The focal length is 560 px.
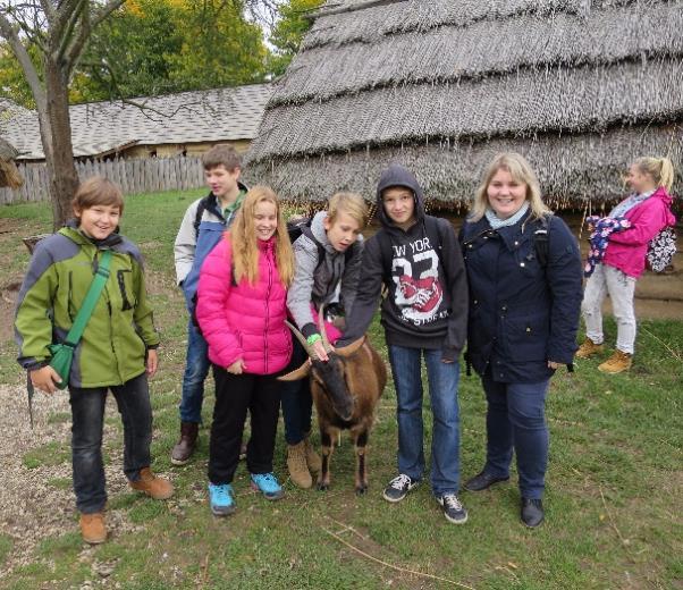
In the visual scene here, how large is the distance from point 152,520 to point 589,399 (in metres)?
3.51

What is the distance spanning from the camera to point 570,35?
6.32 meters

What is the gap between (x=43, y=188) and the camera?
2098 centimetres

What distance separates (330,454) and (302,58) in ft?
21.9

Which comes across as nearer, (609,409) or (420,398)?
(420,398)

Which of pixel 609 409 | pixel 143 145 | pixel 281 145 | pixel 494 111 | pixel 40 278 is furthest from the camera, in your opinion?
pixel 143 145

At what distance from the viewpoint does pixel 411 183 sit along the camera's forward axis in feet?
9.59

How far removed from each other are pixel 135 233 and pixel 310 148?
24.0 ft

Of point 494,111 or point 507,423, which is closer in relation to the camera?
point 507,423

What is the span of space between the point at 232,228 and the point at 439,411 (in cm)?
154

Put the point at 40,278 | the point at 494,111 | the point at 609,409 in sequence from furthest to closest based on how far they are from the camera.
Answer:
the point at 494,111, the point at 609,409, the point at 40,278

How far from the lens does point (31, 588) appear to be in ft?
9.12

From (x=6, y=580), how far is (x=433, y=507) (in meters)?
2.30

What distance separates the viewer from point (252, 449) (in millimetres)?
3508

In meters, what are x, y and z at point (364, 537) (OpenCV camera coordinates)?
(0.13, 1.35, 3.13)

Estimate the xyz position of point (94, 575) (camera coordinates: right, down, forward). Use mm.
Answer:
(-1257, 1431, 2869)

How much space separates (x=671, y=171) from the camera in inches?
192

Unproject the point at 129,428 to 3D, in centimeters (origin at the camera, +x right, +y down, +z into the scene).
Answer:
(-123, 78, 328)

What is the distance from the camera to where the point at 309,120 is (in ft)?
24.0

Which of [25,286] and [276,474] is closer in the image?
[25,286]

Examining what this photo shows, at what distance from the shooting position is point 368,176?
6531mm

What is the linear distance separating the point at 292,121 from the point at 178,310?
9.73 feet

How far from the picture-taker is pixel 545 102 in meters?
5.89
